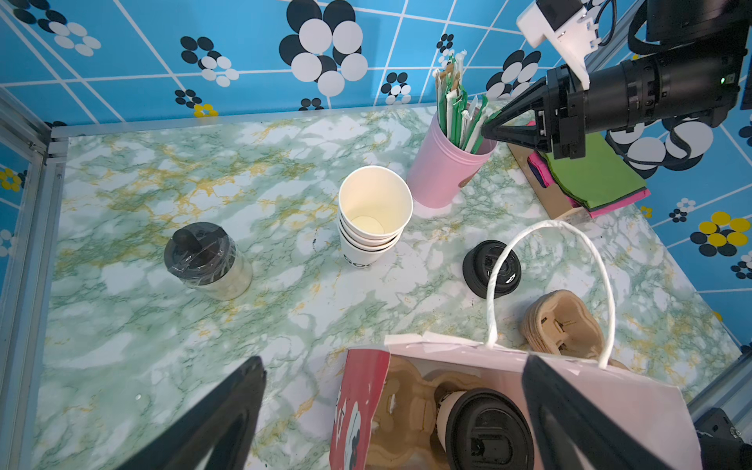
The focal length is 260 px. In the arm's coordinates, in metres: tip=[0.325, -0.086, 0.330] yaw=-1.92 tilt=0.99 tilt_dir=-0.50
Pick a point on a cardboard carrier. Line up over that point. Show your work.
Cardboard carrier: at (406, 410)
Where the gripper would land: (336, 371)
Gap right in the image: about 0.088 m
Gap up in the image: about -0.041 m
Image right, in the arm's axes = (cos(yaw), sin(yaw)) = (cos(-1.92), sin(-1.92)) = (-0.342, -0.940)
Image up, in the arm's axes = (-sin(yaw), cos(yaw)) = (0.940, -0.342)
Move = gap right * image right + gap up * image up = 0.088 * (-0.342, -0.940) + (-0.041) * (0.940, -0.342) = (-0.069, -0.069) m
New position = tip + move = (0.325, -0.086) + (-0.069, -0.069) = (0.256, -0.155) m
Distance to move = sqrt((-0.069)^2 + (-0.069)^2) = 0.098 m
Lined up already (within 0.02 m)? 0.098 >= 0.02, so no
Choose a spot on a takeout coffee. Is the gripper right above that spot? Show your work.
Takeout coffee: at (488, 431)
Where the gripper would land: (336, 371)
Gap right in the image: about 0.141 m
Gap up in the image: about -0.049 m
Image right, in the arm's axes = (cos(yaw), sin(yaw)) = (cos(-1.92), sin(-1.92)) = (-0.342, -0.940)
Image up, in the arm's axes = (-sin(yaw), cos(yaw)) = (0.940, -0.342)
Move = gap right * image right + gap up * image up = 0.141 * (-0.342, -0.940) + (-0.049) * (0.940, -0.342) = (-0.094, -0.116) m
New position = tip + move = (0.325, -0.086) + (-0.094, -0.116) = (0.231, -0.202) m
Distance to move = sqrt((-0.094)^2 + (-0.116)^2) = 0.149 m
Lined up (within 0.02 m)? 0.149 >= 0.02, so no
